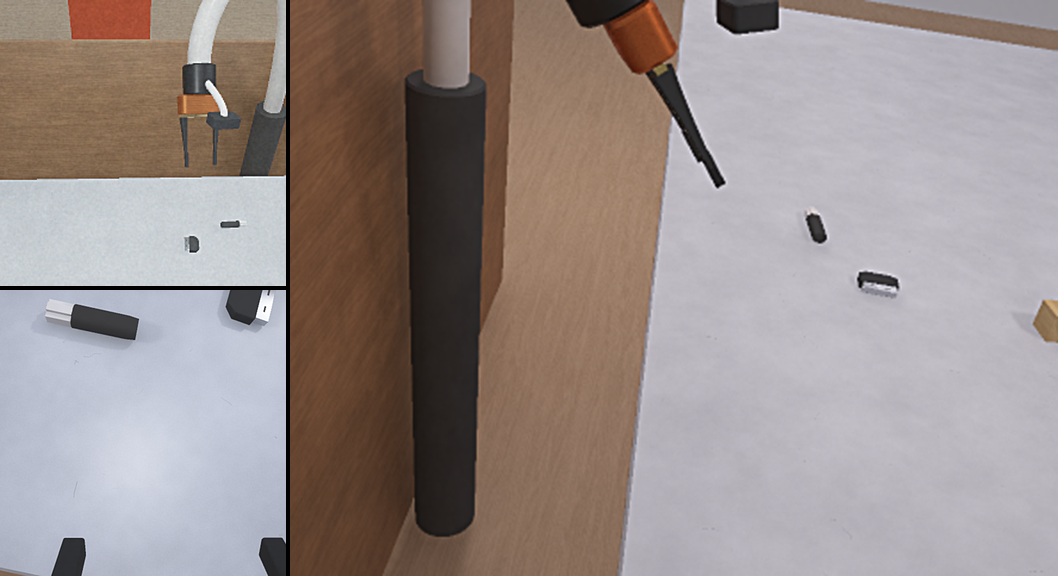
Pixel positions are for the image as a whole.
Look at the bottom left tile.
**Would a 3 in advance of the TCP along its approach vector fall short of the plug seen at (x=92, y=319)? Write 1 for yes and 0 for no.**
1

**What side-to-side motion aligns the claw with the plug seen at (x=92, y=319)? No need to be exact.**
left 0.04 m

